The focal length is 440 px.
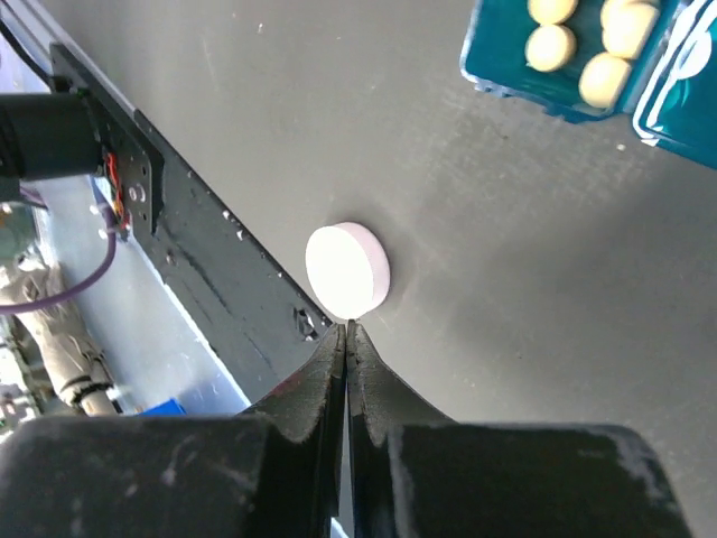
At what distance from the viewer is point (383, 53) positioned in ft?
0.485

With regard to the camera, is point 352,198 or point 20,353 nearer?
point 352,198

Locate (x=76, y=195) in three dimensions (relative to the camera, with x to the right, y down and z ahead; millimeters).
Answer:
(-315, -86, 486)

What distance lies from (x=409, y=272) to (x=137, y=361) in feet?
1.434

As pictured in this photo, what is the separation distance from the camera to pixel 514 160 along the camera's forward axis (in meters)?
0.127

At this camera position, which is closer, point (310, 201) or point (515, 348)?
point (515, 348)

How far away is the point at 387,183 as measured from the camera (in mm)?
164

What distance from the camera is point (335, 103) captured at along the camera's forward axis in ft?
0.560

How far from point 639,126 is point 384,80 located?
90mm

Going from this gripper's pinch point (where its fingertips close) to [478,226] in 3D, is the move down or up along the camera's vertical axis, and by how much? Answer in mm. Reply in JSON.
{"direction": "up", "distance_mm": 35}

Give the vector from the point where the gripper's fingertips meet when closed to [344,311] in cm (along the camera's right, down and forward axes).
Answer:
(-0.2, -0.4, 3.8)

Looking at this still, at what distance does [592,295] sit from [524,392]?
1.72 inches

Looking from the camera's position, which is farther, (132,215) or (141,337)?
(141,337)

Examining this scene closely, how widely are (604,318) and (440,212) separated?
6.0 centimetres

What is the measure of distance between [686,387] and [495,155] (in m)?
0.080

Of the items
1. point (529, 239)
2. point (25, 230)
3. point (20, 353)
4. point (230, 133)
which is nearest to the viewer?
point (529, 239)

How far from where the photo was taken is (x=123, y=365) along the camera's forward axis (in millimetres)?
556

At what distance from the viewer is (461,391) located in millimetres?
169

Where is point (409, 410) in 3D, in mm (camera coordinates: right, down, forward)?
(9, 25, 79)

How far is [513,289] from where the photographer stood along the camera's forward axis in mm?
140

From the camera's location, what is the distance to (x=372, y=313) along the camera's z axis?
7.55 inches

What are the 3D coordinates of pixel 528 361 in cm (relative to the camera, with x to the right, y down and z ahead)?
(5.6, 2.9, 14.4)

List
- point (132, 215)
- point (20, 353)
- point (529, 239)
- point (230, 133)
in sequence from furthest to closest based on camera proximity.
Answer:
point (20, 353) > point (132, 215) > point (230, 133) > point (529, 239)

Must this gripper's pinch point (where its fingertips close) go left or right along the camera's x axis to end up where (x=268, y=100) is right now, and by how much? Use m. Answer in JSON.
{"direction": "left", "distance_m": 0.037}

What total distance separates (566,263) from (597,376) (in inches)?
1.37

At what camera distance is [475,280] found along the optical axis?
0.489ft

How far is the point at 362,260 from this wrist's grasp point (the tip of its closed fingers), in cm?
3.3
